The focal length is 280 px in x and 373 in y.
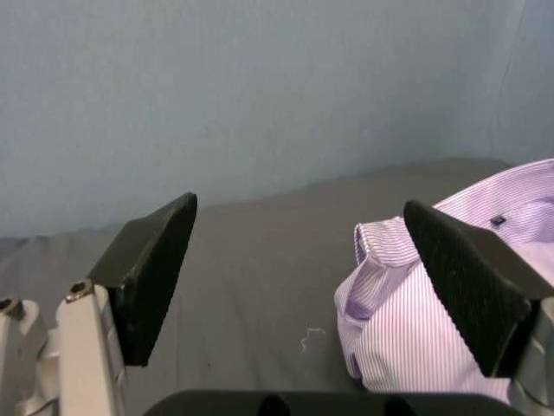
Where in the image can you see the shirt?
(390, 320)

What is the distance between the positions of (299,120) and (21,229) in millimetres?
509

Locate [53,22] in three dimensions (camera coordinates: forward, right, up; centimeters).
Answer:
(38.7, -30.9, 19.6)

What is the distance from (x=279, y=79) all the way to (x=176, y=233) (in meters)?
0.44

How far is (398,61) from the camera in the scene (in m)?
0.56

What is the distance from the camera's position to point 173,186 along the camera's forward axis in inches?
20.61

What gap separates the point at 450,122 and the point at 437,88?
86 mm

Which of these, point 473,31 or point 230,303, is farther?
point 473,31

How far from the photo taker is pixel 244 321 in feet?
0.96

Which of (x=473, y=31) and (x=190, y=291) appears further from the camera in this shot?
(x=473, y=31)

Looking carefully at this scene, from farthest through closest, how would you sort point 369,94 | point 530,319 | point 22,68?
point 369,94 > point 22,68 > point 530,319

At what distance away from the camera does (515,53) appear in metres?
0.59

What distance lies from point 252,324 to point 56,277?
10.33 inches

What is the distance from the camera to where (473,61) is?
0.60m

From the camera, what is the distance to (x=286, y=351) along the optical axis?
0.895 ft

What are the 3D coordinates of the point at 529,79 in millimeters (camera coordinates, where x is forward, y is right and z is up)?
(590, 541, 208)

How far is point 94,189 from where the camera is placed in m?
0.49

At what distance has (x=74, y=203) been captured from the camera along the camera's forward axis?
19.02 inches
